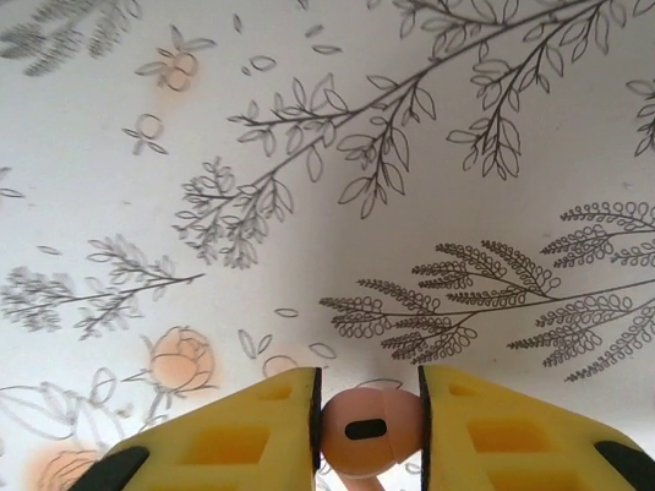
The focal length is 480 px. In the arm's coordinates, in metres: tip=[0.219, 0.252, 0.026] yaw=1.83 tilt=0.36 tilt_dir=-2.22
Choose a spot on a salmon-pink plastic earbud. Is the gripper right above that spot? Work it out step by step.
Salmon-pink plastic earbud: at (372, 426)
Going straight down, the gripper lands at: (369, 391)
Offset right in the picture ≈ 0.002 m
Offset up in the picture ≈ -0.003 m
Picture right, in the arm's axes = (cos(yaw), sin(yaw)) = (cos(1.83), sin(1.83)) = (-0.256, 0.967)
Picture up, in the arm's axes = (-sin(yaw), cos(yaw)) = (-0.967, -0.256)
Move = offset right × picture right + offset up × picture up = 0.002 × (-0.256, 0.967) + (-0.003) × (-0.967, -0.256) = (0.002, 0.003) m
Goal = tip + move = (0.219, 0.252) + (0.002, 0.003) = (0.221, 0.255) m
Length of the move = √(0.002² + 0.003²) = 0.004 m
Lined up (within 0.02 m)? 0.004 < 0.02, so yes
